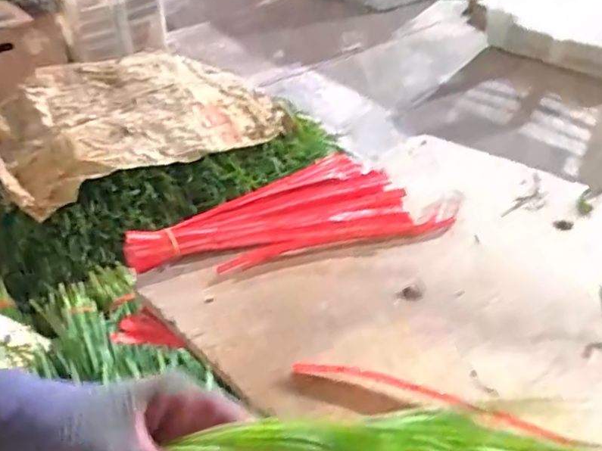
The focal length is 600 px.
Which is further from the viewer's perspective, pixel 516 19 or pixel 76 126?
pixel 516 19

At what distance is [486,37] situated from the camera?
2372mm

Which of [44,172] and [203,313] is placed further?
[44,172]

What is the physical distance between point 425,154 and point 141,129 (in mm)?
692

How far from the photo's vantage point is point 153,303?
633 mm

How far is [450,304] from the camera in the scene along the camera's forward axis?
0.614 metres

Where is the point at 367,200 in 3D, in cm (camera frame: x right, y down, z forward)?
(8.0, -3.0, 73.2)

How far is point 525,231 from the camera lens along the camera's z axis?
70.4cm

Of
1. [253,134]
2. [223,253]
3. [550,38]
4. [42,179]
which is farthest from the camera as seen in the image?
[550,38]

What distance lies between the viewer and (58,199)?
1136 mm

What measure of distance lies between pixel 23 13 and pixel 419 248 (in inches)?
61.25

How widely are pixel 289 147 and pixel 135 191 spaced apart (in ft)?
1.431

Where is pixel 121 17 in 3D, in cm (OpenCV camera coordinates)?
(-58.5, -67.7, 192.9)

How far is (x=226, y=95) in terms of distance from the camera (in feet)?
4.981

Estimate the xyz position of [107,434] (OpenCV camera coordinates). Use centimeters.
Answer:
(-9.1, 9.8, 27.5)

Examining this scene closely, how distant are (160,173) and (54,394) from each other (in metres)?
0.993

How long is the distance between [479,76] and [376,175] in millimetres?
1398

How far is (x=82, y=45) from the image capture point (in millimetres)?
2008

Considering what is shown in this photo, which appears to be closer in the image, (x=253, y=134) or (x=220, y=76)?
(x=253, y=134)

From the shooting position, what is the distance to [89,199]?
3.830ft

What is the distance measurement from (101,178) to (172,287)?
58.6 centimetres

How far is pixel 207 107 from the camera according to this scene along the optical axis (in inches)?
54.74

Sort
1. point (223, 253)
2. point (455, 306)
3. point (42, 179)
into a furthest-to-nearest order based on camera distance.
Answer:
point (42, 179) → point (223, 253) → point (455, 306)
